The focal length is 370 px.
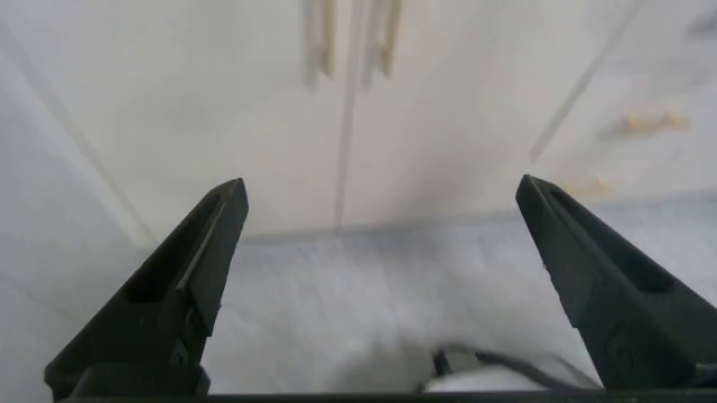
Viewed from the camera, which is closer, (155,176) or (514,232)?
(155,176)

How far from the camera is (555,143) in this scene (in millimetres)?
767

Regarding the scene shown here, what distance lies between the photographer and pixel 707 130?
856mm

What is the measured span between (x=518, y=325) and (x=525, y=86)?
22.59 inches

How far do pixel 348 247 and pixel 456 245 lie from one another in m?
0.297

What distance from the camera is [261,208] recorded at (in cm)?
75.8

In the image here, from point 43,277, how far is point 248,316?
0.422 meters

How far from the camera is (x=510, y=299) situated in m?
0.926

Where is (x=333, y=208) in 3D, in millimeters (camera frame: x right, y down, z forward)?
(-50, 6, 811)

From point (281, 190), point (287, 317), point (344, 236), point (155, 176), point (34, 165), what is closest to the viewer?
point (34, 165)

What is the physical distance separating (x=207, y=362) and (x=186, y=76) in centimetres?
59.6

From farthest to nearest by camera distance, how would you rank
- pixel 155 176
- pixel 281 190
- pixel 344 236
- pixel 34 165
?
pixel 344 236 > pixel 281 190 > pixel 155 176 > pixel 34 165

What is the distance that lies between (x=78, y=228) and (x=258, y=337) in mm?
417

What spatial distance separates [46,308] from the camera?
0.494 meters

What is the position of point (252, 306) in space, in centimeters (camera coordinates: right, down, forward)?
(-24.2, 23.5, 85.5)

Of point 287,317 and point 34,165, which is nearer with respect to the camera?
point 34,165

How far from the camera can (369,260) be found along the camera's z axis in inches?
37.55

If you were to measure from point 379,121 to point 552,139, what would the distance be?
0.392 metres

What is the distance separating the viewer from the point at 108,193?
626 mm

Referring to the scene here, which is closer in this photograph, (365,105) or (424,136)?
(365,105)

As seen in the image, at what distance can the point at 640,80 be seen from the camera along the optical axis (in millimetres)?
658

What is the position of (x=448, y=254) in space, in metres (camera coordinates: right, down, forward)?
(0.250, 0.132, 0.985)

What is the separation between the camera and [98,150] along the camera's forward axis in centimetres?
55.1
